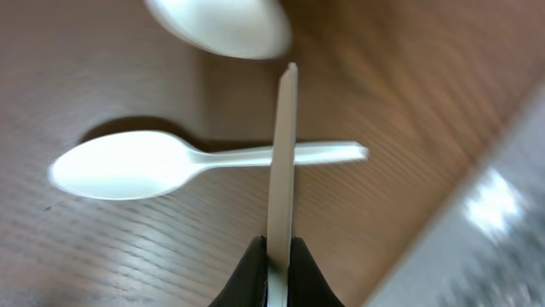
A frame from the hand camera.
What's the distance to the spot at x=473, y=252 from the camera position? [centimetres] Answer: 25.5 cm
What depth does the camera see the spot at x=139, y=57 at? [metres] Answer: 0.130 m
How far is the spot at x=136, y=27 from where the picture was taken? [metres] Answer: 0.126 m
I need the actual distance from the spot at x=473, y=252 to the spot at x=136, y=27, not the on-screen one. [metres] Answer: 0.318 m
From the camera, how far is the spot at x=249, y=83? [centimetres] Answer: 14.8 cm
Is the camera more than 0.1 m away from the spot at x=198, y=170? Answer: yes
